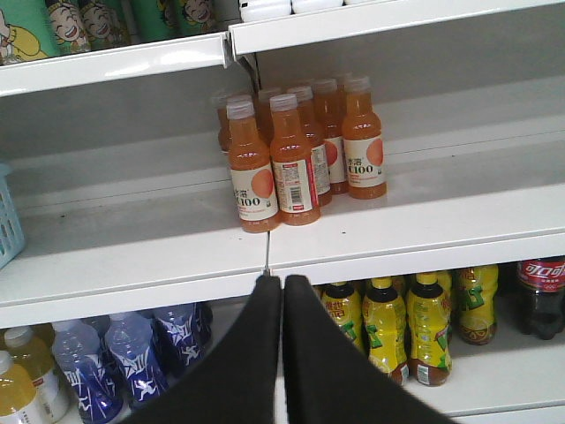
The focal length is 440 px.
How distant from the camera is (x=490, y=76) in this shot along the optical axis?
822mm

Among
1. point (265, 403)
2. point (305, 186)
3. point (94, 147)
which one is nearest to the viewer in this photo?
point (265, 403)

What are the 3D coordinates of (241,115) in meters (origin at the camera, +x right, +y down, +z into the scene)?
(-0.057, -0.119, 0.622)

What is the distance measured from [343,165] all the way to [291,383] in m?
0.68

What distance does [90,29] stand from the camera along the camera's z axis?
2.059 ft

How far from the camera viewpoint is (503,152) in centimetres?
83.8

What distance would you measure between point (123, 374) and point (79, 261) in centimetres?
20.3

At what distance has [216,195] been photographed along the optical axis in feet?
2.81

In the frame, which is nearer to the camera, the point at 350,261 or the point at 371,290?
the point at 350,261

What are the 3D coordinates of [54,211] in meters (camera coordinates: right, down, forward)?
(-0.468, 0.026, 0.907)

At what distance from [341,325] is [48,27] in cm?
58.5

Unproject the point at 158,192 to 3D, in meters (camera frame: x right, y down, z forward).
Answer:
(-0.251, -0.014, 0.895)

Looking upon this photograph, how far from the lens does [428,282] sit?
672mm

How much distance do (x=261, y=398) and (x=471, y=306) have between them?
2.579 ft

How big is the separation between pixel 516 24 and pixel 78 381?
969mm

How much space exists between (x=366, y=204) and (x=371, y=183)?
0.04 metres

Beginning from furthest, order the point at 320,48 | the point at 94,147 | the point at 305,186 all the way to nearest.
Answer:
the point at 94,147
the point at 320,48
the point at 305,186

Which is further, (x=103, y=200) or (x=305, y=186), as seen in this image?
(x=103, y=200)

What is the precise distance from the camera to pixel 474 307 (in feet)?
2.49

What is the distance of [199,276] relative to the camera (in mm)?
585

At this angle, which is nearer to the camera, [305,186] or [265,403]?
[265,403]

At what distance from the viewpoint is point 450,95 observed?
836 mm

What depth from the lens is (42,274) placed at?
25.87 inches
